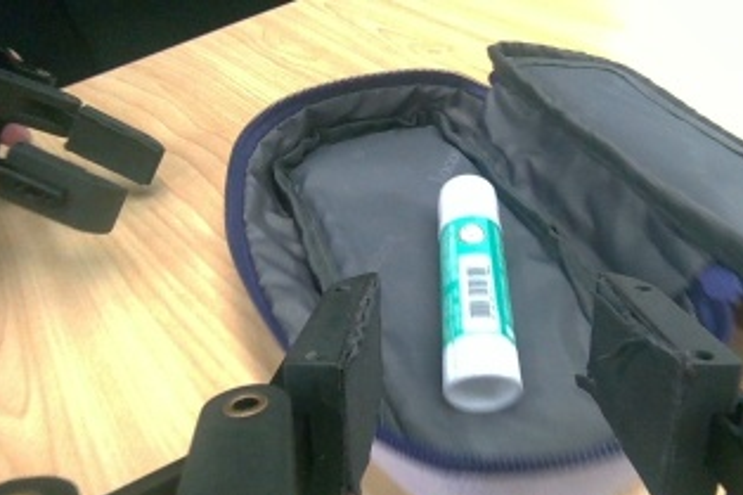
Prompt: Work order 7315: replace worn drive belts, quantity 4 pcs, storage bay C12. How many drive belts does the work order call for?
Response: 4 pcs

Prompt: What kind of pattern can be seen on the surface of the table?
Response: The table has a light wood grain pattern.

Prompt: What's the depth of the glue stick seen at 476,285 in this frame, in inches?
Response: 7.0 in

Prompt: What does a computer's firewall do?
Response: It monitors network traffic and blocks connections that its rules don't allow.

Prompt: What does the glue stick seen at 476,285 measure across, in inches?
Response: 0.9 in

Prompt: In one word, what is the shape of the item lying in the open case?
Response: Cylindrical

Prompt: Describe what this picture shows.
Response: A white and green glue stick lies inside an open, grey-lined zip case on a wooden table, with dark gripper fingers around it.

